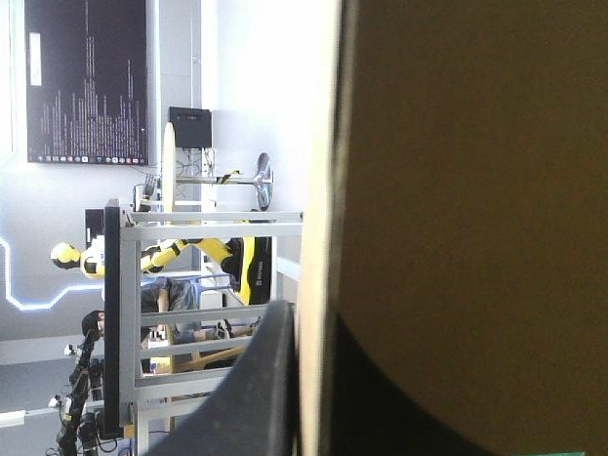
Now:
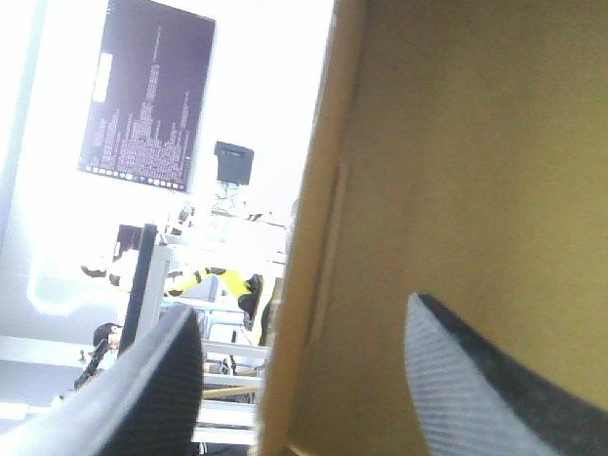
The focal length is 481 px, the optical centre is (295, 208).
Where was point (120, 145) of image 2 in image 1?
[69, 129]
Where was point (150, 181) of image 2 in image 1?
[108, 160]
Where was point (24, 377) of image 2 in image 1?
[19, 378]
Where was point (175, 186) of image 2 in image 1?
[135, 161]
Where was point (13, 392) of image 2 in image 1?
[10, 395]
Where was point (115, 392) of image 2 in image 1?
on the gripper
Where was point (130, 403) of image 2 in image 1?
on the gripper
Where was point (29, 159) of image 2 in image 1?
out of view
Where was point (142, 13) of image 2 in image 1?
out of view
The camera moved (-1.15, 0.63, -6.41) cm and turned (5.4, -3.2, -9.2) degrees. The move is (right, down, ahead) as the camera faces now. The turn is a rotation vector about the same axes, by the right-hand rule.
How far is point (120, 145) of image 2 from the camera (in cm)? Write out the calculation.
In image 1: (69, 129)
Lens distortion: small
With the camera's turn undone = (69, 129) rotated by (-5.4, 3.2, 9.2) degrees = (115, 145)
Disparity in x = 115 - 120 = -5 px, too small to triangulate
Depth by eye: about 349.5 cm
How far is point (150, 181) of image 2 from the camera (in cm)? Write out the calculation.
In image 1: (108, 160)
Lens distortion: small
With the camera's turn undone = (108, 160) rotated by (-5.4, 3.2, 9.2) degrees = (146, 179)
Disparity in x = 146 - 150 = -4 px, too small to triangulate
Depth by eye: about 357.5 cm
